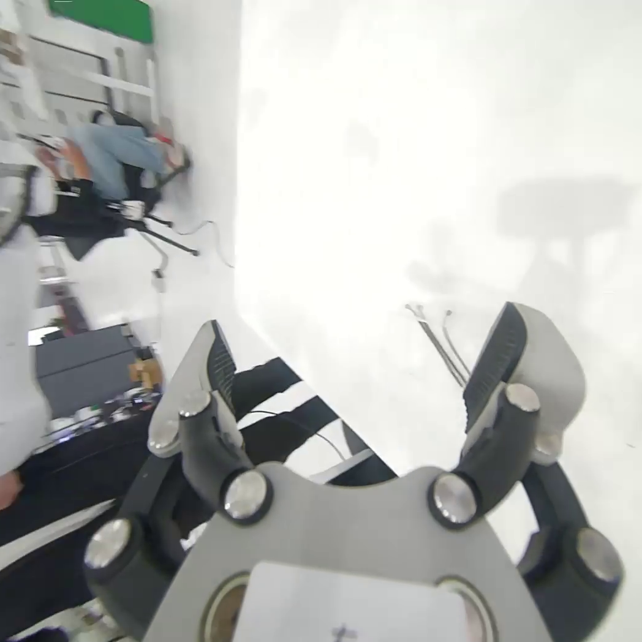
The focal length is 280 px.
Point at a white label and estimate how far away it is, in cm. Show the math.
Location: (292, 605)
Edges: (243, 604), (463, 604)
Size in pixels = 463 - 243 = 220 px
Real size ≈ 3.5 cm
Depth = focal length * real size / size in pixels = 280 * 3.5 / 220 = 4.5 cm
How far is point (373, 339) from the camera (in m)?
0.334
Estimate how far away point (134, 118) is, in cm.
221.0
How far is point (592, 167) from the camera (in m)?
0.172
